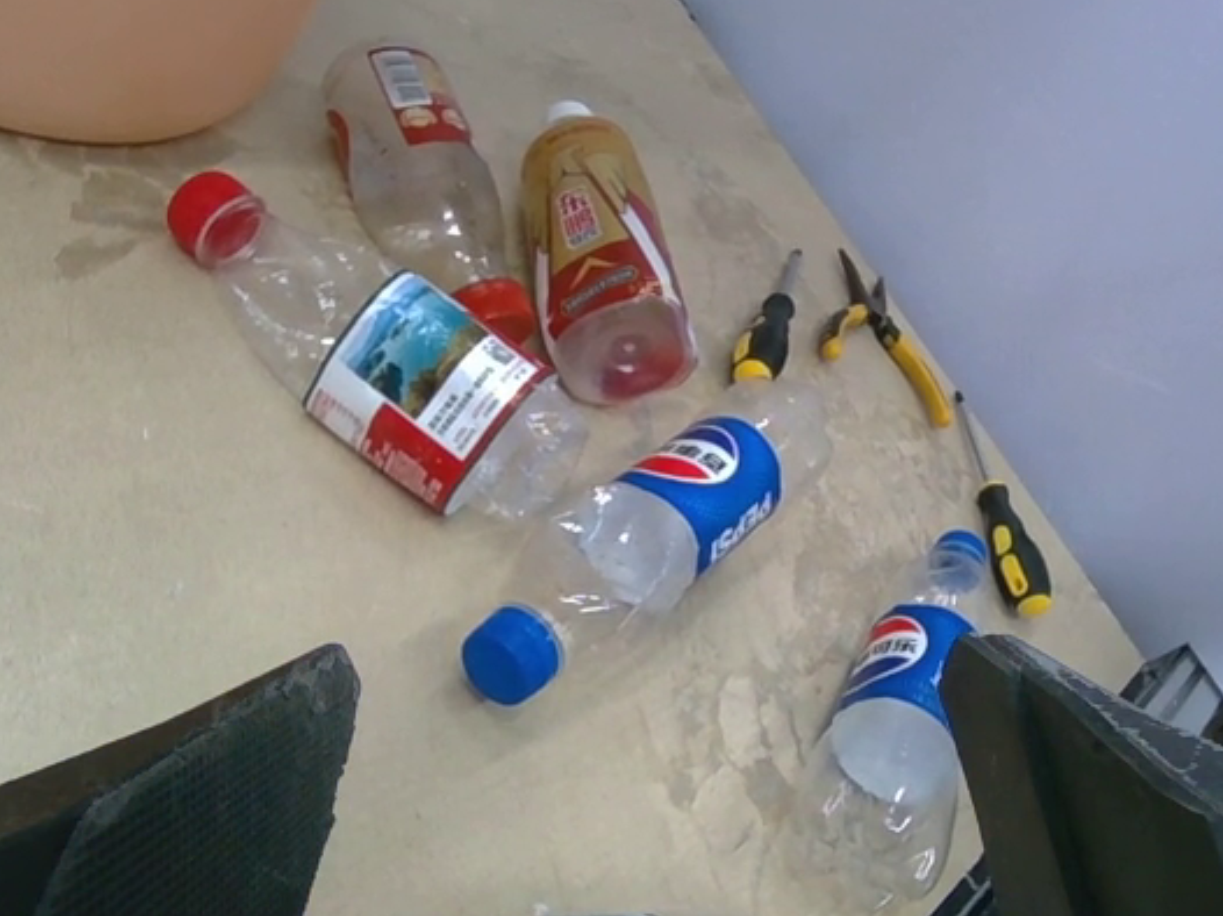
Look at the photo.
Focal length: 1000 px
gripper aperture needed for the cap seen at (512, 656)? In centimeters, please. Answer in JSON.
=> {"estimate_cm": 3.5}
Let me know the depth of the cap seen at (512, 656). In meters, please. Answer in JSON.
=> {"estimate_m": 0.329}
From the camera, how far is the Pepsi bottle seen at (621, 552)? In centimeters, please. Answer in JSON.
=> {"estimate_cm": 37.2}
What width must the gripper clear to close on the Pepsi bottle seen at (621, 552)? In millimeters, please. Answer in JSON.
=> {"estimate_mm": 51}
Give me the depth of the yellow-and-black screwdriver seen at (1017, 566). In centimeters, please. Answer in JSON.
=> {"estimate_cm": 62.3}
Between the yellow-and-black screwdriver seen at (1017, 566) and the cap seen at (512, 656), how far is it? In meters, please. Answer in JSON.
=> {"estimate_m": 0.388}
